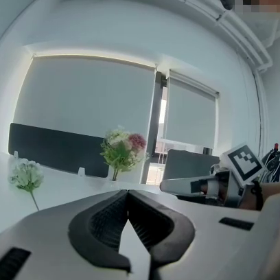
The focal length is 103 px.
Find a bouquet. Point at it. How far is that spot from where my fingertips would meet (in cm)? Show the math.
Where the fingertips would meet: pixel (132, 188), depth ~ 11.0 cm
Bouquet: pixel (122, 150), depth ~ 32.4 cm
Forward = object depth - fingertip depth = 32.4 - 11.0 = 21.4 cm
Right of the fingertips ~ -1.9 cm
Down from the fingertips ~ -2.2 cm
Total distance = sqrt(forward**2 + right**2 + down**2) = sqrt(21.4**2 + (-1.9)**2 + (-2.2)**2) = 21.6 cm
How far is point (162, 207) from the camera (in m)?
0.065
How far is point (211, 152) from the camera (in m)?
0.993
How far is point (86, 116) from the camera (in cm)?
74.8
